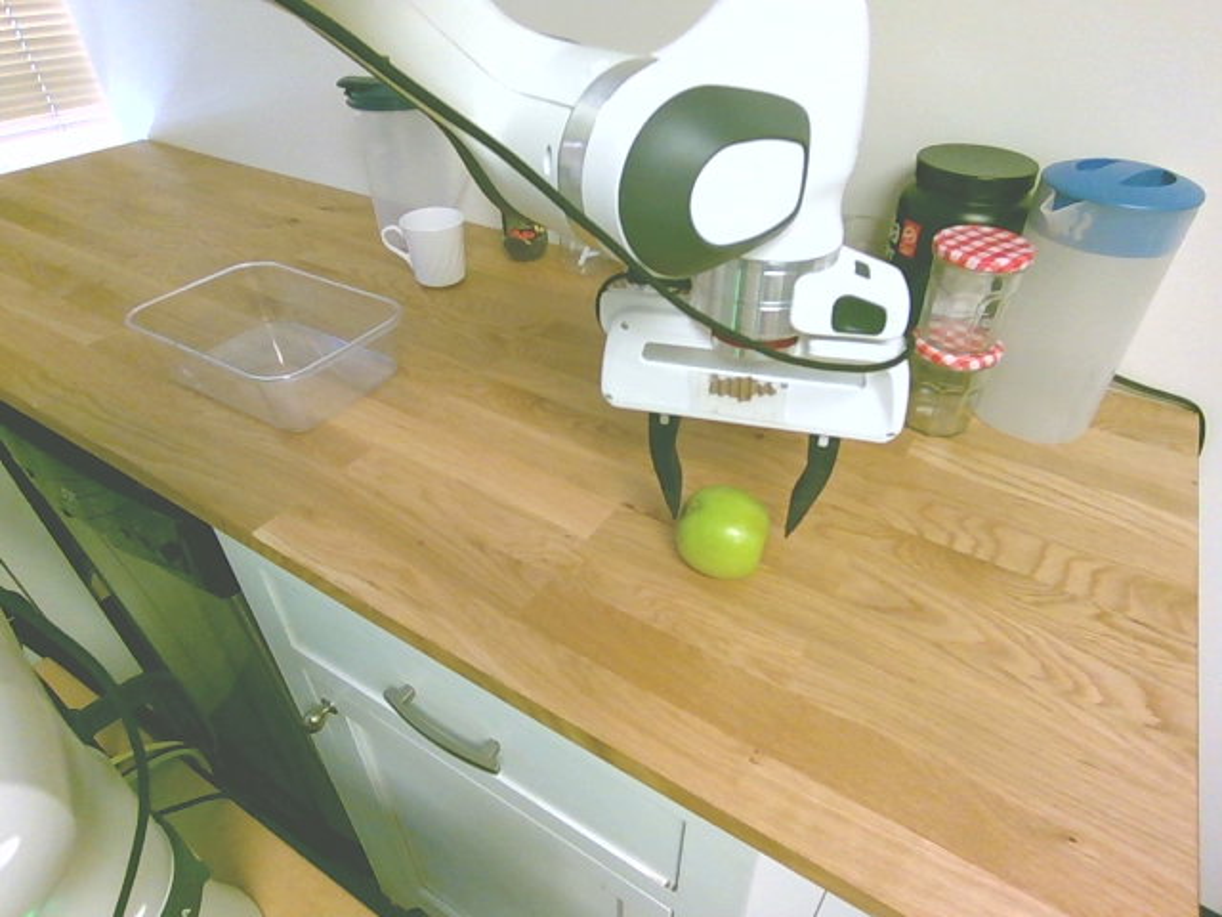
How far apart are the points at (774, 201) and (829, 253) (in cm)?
8.2
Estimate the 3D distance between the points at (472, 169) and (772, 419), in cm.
23.9
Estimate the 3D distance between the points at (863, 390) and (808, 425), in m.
0.04
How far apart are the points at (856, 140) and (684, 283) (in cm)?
12.7
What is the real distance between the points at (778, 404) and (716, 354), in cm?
5.1
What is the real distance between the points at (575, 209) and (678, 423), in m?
0.20
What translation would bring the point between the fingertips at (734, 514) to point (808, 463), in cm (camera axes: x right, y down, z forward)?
4.2, -3.9, -5.6
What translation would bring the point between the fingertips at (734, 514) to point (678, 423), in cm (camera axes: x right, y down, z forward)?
-4.6, -6.7, -4.7
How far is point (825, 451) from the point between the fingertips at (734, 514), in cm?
9.5
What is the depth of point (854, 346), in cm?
43.8
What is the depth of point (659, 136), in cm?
31.1
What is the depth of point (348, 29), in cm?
31.4
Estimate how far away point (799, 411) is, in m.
0.48
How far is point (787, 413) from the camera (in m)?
0.48
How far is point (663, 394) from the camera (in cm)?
50.1
